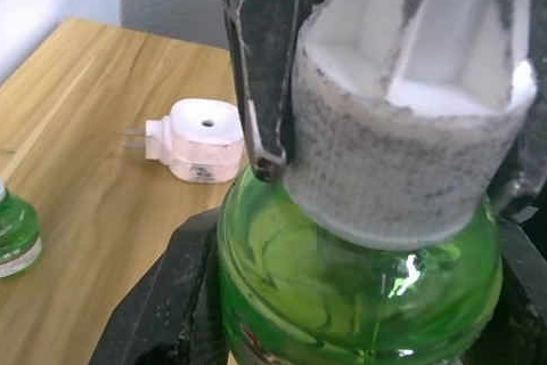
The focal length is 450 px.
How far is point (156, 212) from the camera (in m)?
0.311
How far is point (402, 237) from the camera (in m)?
0.052
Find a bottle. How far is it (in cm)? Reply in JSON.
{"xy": [342, 329], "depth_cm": 5.7}
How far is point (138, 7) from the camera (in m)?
0.702
